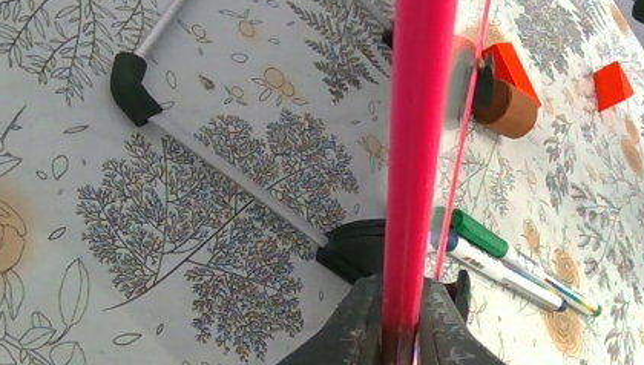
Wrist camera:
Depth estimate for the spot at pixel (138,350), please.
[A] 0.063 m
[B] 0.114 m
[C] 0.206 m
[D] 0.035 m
C
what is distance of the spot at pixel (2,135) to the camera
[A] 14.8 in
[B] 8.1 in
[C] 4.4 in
B
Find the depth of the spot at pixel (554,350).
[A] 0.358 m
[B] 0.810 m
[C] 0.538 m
A
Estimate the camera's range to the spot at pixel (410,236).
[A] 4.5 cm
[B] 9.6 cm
B
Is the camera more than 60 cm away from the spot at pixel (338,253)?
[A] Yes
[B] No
B
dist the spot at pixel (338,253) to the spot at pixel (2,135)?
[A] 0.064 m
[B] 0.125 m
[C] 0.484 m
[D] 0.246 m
B
